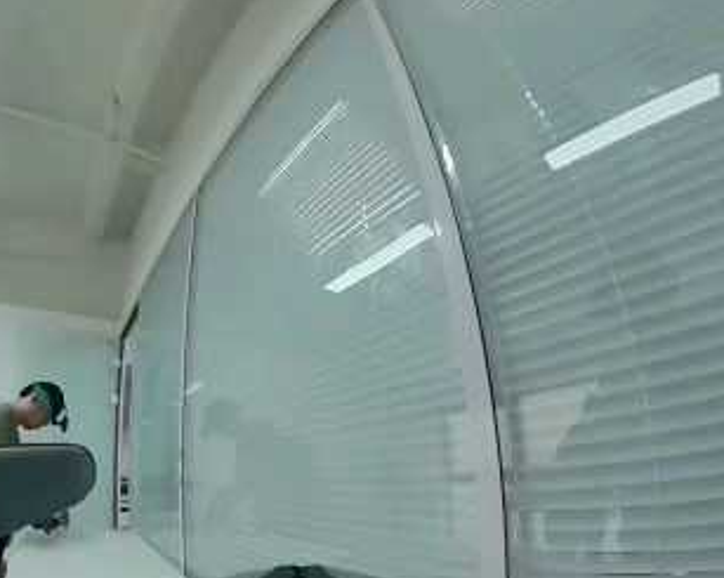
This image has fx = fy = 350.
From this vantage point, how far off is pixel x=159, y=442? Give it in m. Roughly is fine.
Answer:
In this image, the depth of pixel x=159, y=442 is roughly 1.23 metres.
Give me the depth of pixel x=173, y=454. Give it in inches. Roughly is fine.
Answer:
From the viewpoint of this photo, pixel x=173, y=454 is 42 inches away.
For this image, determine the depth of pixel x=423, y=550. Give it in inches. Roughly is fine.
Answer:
The distance from the camera to pixel x=423, y=550 is 15 inches.
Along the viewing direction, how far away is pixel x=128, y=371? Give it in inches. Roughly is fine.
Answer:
Measured from the camera, pixel x=128, y=371 is 98 inches away.
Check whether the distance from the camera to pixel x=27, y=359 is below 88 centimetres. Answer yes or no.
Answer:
no
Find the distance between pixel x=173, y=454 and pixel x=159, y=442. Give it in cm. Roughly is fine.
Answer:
The distance separating pixel x=173, y=454 and pixel x=159, y=442 is roughly 24 centimetres.
